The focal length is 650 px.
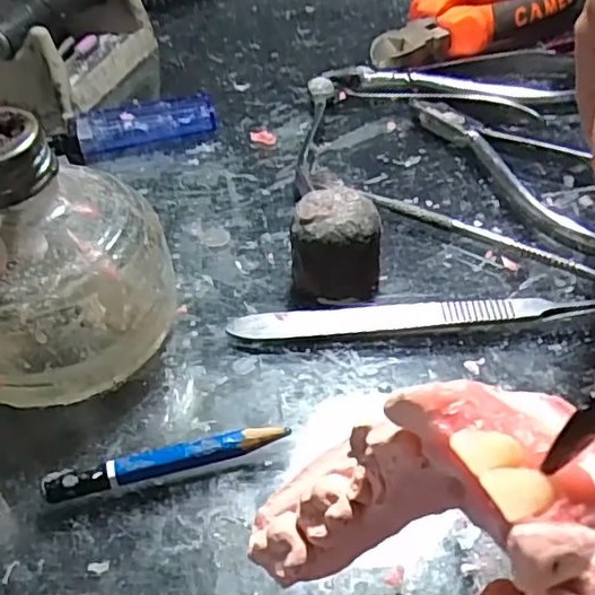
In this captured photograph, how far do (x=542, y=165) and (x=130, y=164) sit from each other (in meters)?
0.182

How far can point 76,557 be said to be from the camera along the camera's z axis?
167 mm

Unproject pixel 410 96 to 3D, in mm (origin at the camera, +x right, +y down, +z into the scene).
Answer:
(54, -96, 314)

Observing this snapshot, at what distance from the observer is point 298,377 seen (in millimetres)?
204

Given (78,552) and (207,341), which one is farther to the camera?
(207,341)

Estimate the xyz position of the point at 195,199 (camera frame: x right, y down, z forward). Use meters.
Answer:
(-0.043, -0.041, 0.276)

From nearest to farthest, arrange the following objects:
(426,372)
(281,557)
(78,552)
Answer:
(281,557), (78,552), (426,372)

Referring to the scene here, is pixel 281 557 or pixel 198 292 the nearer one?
pixel 281 557

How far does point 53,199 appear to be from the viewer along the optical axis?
0.186 m

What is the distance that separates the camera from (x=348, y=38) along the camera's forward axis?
387 millimetres

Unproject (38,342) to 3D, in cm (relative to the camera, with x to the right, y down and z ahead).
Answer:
(-7.0, 1.2, 17.6)

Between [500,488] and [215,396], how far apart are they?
0.138 m

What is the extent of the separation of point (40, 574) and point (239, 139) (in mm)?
209

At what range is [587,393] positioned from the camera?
194 mm

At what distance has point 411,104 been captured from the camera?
1.026ft

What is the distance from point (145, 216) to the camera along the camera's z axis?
7.97 inches

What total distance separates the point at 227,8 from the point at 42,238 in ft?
1.037

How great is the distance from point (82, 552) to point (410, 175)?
194 millimetres

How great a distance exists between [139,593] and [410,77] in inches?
10.31

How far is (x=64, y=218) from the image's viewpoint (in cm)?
18.4

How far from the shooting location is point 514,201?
262mm

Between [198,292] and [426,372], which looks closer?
[426,372]

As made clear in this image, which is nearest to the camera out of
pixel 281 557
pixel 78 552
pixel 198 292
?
pixel 281 557
